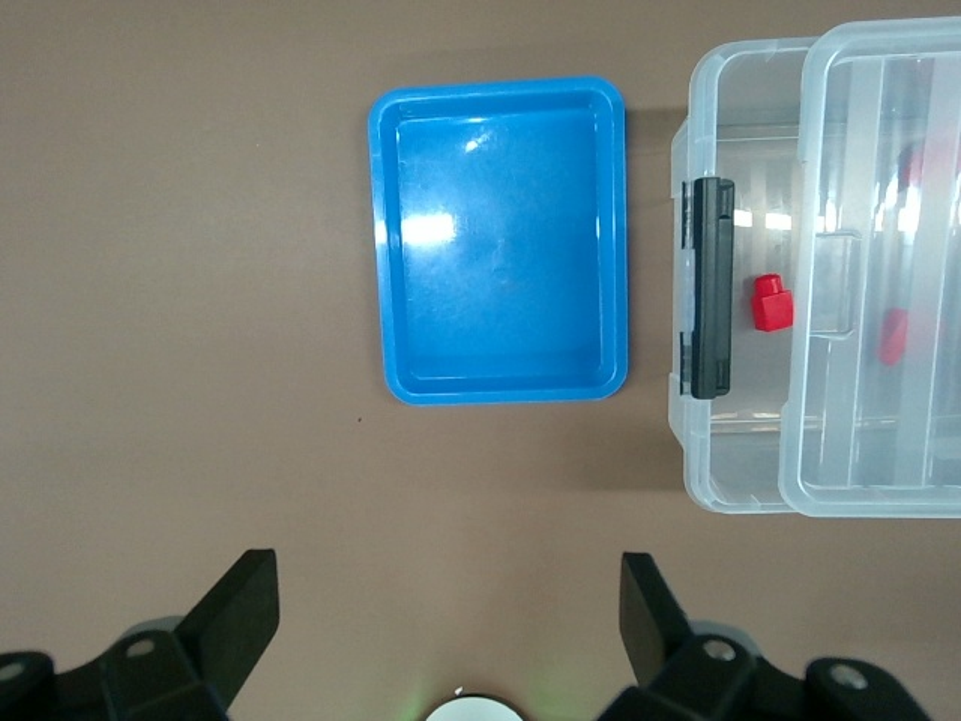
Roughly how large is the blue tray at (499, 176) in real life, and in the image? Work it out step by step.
Physical size ≈ 32.6 cm
Edges: (494, 84), (507, 400)
Apparent size = √((507 − 494)² + (400 − 84)²) = 316 px
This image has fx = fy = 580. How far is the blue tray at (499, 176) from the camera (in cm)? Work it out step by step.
Distance = focal length × physical size / apparent size = 580 × 32.6 / 316 = 59.8 cm
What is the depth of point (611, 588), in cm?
69.2
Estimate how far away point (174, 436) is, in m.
0.686
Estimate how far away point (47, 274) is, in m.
0.663
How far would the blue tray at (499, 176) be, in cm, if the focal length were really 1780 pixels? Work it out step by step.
Distance = focal length × physical size / apparent size = 1780 × 32.6 / 316 = 183.6 cm
